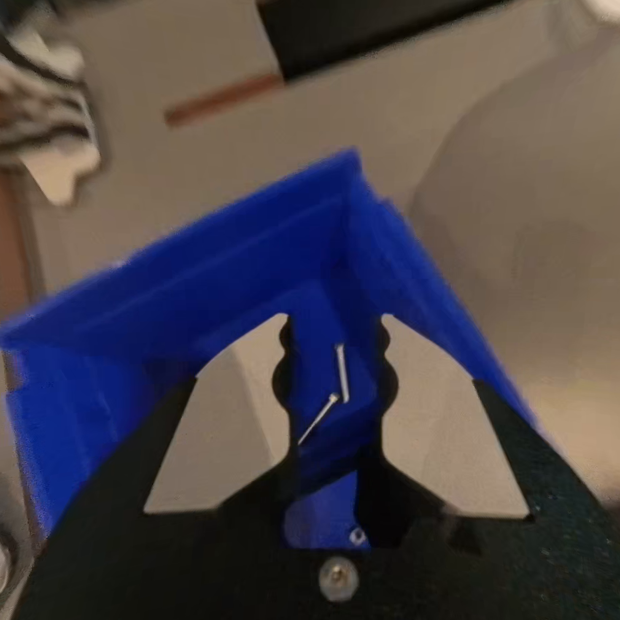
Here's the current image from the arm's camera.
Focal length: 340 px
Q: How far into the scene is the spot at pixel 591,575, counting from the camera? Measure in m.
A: About 0.047 m
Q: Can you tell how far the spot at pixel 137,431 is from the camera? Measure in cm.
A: About 7.9 cm
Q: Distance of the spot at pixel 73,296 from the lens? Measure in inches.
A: About 7.3 in
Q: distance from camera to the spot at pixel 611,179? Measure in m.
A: About 0.266 m
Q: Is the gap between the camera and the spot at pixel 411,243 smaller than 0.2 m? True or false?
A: True
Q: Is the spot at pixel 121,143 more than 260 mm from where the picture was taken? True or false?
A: True
